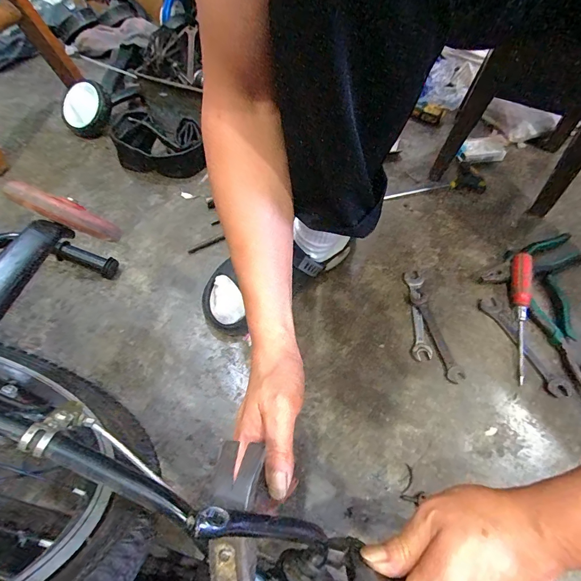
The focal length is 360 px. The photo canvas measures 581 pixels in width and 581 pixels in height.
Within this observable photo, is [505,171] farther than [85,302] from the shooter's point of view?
Yes

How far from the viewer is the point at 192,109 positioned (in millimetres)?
741

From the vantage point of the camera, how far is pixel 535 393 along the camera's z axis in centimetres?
47.7

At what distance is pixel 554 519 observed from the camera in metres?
0.227

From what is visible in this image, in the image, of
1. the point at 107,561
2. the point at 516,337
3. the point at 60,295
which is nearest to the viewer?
the point at 107,561

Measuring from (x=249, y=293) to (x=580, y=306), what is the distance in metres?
0.535

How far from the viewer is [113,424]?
35.0 centimetres

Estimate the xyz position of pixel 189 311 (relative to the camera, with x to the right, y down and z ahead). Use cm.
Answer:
(-15.5, 3.2, 54.7)

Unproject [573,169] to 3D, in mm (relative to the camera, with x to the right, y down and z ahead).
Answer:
(447, -191, 563)

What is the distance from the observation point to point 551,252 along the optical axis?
0.599 meters

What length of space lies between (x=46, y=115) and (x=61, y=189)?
0.266 m

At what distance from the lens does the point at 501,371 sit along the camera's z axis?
0.496 m

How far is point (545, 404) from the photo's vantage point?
46.9 cm

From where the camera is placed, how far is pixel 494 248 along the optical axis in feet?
1.974

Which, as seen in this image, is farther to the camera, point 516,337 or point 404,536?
point 516,337

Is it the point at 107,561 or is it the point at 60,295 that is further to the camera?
the point at 60,295

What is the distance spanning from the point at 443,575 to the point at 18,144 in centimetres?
95.2

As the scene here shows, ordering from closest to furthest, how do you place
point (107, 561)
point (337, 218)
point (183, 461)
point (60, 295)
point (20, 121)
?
point (107, 561)
point (337, 218)
point (183, 461)
point (60, 295)
point (20, 121)

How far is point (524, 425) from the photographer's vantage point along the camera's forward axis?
457 millimetres

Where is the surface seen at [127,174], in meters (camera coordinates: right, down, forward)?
(-0.319, -0.226, 0.696)

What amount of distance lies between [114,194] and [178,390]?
1.357 feet

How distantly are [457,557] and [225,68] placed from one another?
41.1 cm

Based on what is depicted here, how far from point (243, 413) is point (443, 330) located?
35.1cm
